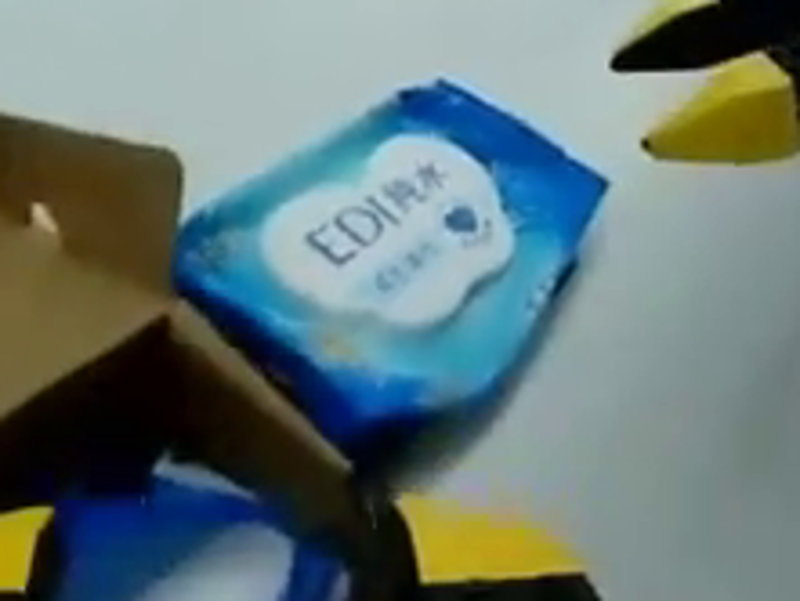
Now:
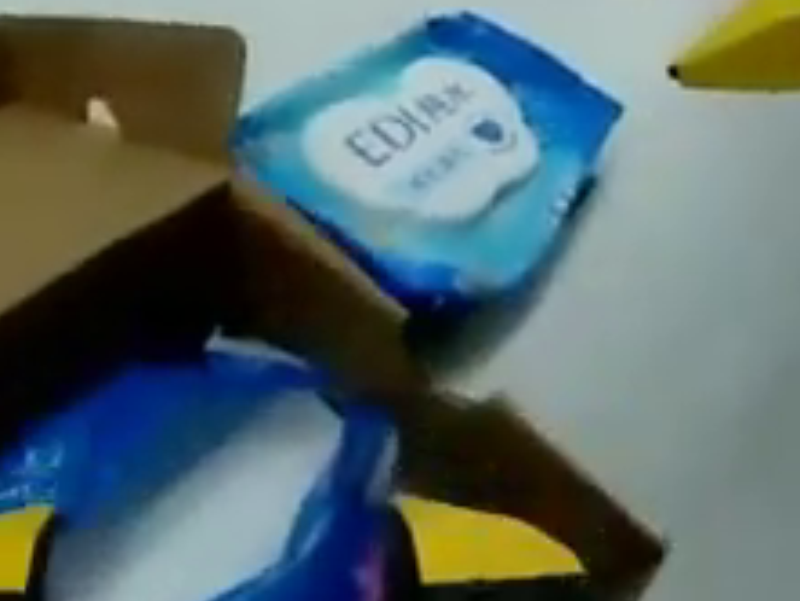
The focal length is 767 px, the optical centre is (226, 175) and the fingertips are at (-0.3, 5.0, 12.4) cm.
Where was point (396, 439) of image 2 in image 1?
[347, 574]
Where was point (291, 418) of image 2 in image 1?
[237, 548]
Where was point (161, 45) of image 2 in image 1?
[98, 156]
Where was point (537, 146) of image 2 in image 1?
[514, 234]
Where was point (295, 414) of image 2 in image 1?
[241, 545]
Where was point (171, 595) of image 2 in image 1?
out of view
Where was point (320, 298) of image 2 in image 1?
[262, 437]
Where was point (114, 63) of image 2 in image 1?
[54, 167]
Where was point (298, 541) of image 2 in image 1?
out of view
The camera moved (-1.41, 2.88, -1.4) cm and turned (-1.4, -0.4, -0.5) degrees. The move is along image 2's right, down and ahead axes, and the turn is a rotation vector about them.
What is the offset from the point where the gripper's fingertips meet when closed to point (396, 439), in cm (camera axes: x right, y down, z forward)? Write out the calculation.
In image 1: (347, 574)
Lens distortion: too large to triangulate
Depth ≈ 19.4 cm
Right of the camera ≈ 4.6 cm
Down from the camera ≈ 7.1 cm
Offset = (right, down, depth) - fingertips = (4.6, 7.1, 19.4) - (-0.3, 5.0, 12.4) = (4.9, 2.1, 7.0) cm
Is that point where the fingertips would close? no
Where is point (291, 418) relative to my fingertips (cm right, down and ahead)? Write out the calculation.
In image 1: (237, 548)
Lens distortion: too large to triangulate
Depth ≈ 19.9 cm
Right of the camera ≈ 1.7 cm
Down from the camera ≈ 6.5 cm
Offset = (right, down, depth) - fingertips = (1.7, 6.5, 19.9) - (-0.3, 5.0, 12.4) = (2.0, 1.5, 7.5) cm
Is that point where the fingertips would close? no
